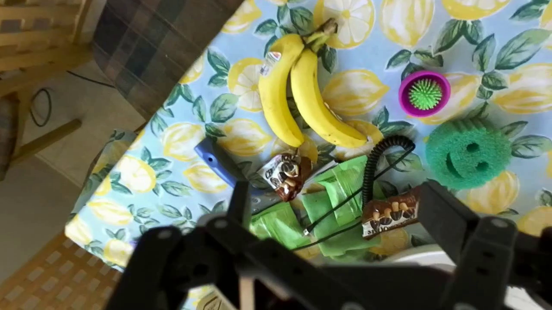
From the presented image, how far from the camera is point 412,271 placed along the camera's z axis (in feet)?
0.31

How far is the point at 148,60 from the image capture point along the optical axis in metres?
0.83

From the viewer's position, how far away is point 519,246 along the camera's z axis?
0.11 meters

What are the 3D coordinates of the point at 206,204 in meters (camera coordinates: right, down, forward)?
(-0.130, 0.089, 0.580)

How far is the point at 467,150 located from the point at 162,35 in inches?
28.21

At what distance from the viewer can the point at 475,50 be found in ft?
1.28

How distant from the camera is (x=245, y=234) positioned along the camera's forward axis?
110 mm

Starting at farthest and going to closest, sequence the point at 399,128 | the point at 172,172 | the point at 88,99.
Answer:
the point at 88,99 > the point at 172,172 > the point at 399,128

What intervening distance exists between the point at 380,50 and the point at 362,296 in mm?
393

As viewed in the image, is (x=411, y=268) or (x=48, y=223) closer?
(x=411, y=268)

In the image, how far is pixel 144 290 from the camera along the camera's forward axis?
84mm

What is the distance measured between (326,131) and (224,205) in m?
0.25

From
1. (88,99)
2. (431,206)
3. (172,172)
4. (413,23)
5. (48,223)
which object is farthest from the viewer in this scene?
(88,99)

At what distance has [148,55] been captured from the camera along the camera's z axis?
823 millimetres

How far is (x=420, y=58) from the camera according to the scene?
1.327 feet

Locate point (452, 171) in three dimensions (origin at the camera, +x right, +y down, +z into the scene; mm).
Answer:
(239, 21, 432)

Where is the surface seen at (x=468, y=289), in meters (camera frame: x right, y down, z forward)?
(0.046, 0.032, 0.076)

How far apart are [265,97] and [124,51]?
0.59m

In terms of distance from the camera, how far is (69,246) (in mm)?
1011

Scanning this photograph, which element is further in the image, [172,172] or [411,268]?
[172,172]

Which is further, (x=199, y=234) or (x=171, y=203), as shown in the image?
(x=171, y=203)

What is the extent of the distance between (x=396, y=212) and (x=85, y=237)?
627 mm

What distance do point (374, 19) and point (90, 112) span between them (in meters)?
1.57
